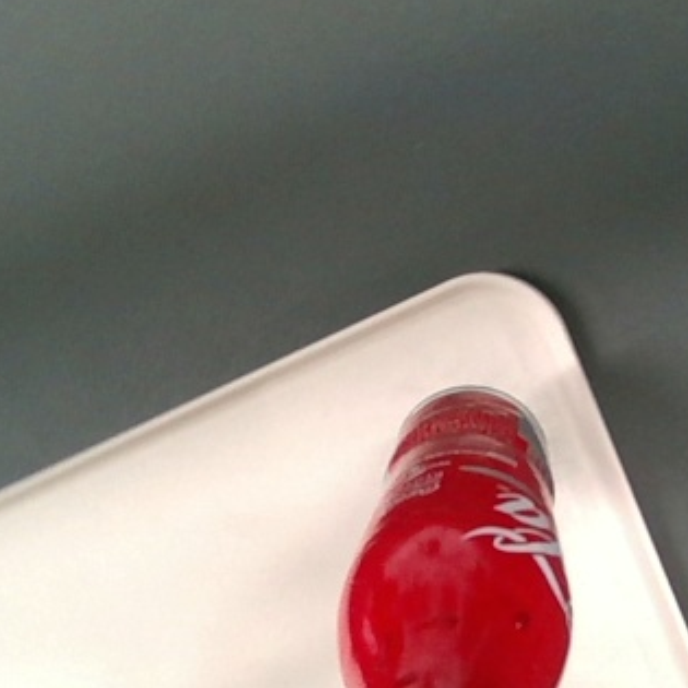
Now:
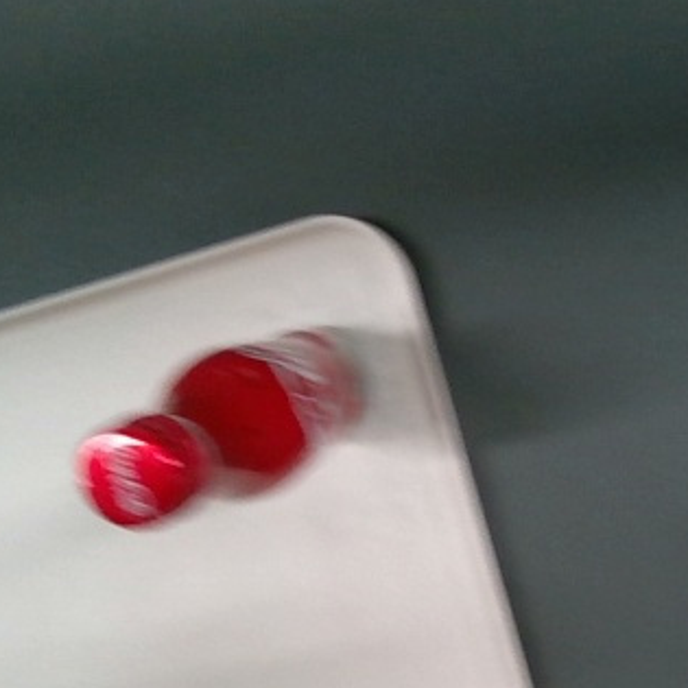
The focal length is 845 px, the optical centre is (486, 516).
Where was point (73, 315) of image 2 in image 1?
[213, 417]
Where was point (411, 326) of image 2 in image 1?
[566, 378]
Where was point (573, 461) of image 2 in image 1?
out of view
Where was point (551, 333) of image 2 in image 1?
out of view
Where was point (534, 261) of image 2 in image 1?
out of view
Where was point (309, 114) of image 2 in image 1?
[434, 172]
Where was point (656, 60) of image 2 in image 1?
out of view
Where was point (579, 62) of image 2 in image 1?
out of view
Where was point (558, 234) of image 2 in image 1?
out of view
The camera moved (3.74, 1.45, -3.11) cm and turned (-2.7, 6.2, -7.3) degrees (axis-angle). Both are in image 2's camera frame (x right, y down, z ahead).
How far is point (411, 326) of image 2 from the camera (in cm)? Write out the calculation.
Match in image 1: (566, 378)
Lens distortion: small
With the camera's turn undone = (566, 378) rotated by (2.7, -6.2, 7.3) degrees = (494, 343)
Shift in x = 494 − 411 = 83 px
Pixels from centre = 494 − 486 = 8 px
Depth = (focal length × move right − pixels from centre × move ahead) ÷ shift = (845 × 3.74 − 8 × (-3.11)) ÷ 83 = (3160.3 − (-24.88)) ÷ 83 = 3185.18 ÷ 83 = 38.4 cm
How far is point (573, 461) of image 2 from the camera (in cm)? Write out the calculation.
Match in image 1: out of view, so can't triangulate
Depth ≈ 39.0 cm
